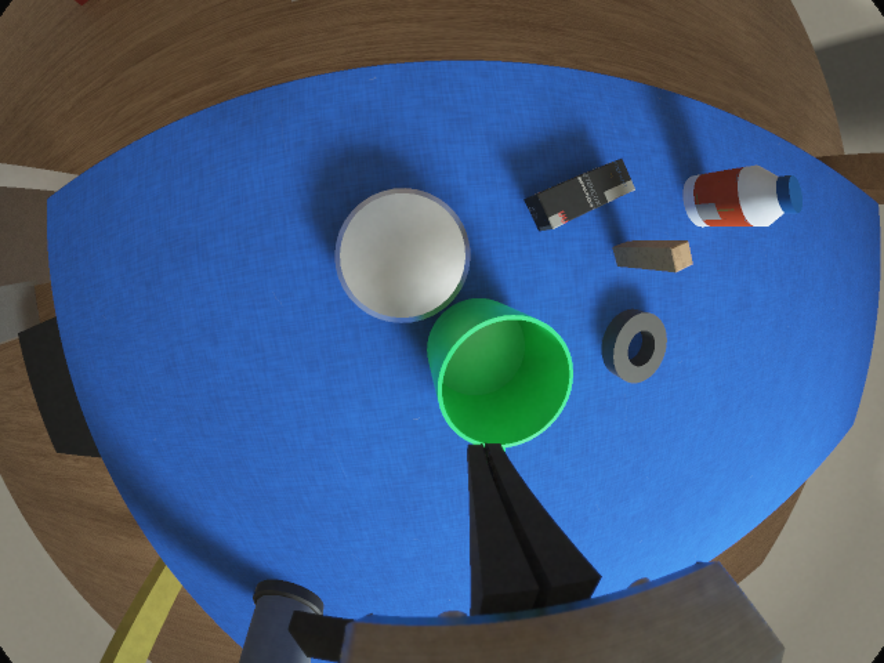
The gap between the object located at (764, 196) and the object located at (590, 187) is 3.4 inches.
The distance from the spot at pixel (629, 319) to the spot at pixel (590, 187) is 4.4 inches.
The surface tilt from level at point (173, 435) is 0°.
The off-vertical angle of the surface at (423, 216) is 90°.
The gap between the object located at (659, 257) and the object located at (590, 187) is 1.5 inches.
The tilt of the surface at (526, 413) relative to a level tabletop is 90°.
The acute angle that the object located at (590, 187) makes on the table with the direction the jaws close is 28°.
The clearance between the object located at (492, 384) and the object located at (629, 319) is 2.9 inches.
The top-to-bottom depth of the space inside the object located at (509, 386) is 2.9 inches.
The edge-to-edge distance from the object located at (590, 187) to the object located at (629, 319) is 3.7 inches.
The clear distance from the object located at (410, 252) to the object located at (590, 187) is 2.2 inches.
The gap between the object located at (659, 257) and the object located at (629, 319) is 1.6 inches.
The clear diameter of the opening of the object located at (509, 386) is 2.9 inches.
